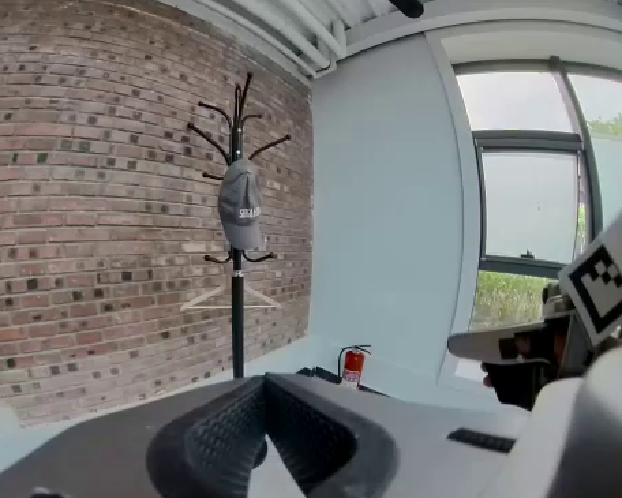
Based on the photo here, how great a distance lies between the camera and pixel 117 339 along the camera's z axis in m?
0.579

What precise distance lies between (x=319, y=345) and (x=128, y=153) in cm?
185.4

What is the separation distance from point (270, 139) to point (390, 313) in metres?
1.506

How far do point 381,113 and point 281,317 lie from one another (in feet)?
5.832

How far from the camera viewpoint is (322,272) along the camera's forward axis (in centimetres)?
175.9

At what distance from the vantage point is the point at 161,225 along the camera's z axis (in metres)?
0.775

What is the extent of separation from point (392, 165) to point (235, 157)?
3.910 feet

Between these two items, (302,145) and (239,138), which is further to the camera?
(302,145)

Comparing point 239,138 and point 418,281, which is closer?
point 239,138

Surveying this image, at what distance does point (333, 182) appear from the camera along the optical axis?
67.83 inches

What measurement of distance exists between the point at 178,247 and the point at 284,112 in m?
1.314

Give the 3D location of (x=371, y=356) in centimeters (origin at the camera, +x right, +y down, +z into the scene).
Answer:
(51.2, 84.0, 152.2)

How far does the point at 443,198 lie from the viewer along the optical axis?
4.413 feet

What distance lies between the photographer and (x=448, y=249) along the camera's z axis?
132.8 centimetres

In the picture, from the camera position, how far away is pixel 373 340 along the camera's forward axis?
4.995 ft

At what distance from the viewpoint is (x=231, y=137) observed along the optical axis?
2.508 feet

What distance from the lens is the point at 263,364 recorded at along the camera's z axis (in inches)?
51.06

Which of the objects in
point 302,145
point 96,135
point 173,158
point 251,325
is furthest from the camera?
point 302,145

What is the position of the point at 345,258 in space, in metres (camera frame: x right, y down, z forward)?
(0.279, 0.074, 1.665)

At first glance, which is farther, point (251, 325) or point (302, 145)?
point (302, 145)

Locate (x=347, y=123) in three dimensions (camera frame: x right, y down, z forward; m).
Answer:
(0.335, -1.060, 1.661)

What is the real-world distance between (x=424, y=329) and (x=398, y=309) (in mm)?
236

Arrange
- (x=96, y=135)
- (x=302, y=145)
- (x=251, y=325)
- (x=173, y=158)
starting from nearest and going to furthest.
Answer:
(x=96, y=135)
(x=173, y=158)
(x=251, y=325)
(x=302, y=145)
